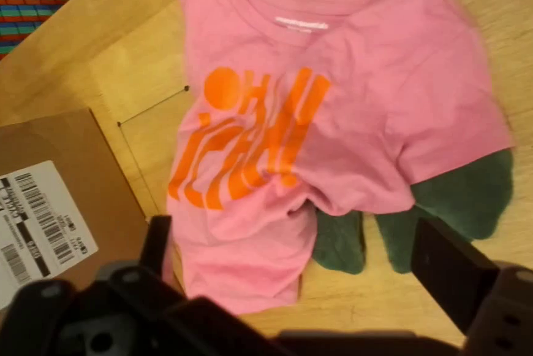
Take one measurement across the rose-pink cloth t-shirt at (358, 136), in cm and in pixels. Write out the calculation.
Actual size ~ 25.0 cm
Edges: (180, 127), (510, 145)
Size in the image = sqrt((510 - 180)**2 + (145 - 127)**2) = 330 px
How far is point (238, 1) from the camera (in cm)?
37.1
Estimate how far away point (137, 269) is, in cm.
11.7
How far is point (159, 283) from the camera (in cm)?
11.2
